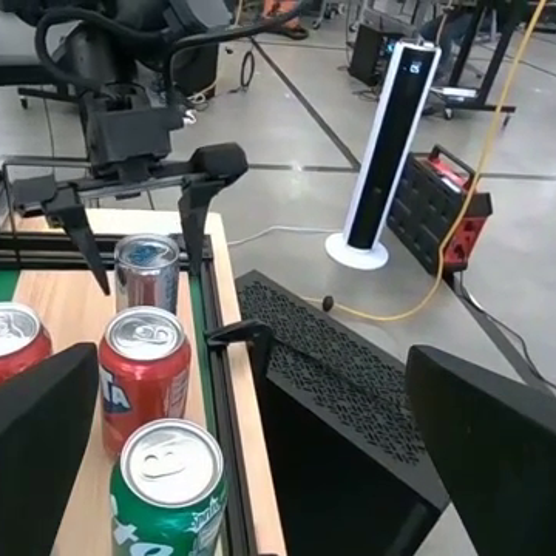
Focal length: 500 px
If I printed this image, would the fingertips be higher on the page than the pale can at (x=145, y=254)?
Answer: No
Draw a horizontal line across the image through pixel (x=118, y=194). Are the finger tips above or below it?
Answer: Below
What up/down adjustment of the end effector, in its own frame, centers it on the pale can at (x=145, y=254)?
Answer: Down by 66mm
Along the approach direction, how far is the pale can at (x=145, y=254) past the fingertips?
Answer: 285mm
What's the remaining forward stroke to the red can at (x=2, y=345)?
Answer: 190mm
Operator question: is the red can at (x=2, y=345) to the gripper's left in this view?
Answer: Yes
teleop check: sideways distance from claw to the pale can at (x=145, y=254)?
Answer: Left by 61mm
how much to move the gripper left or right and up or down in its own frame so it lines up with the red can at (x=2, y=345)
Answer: Left by 145mm; down by 98mm
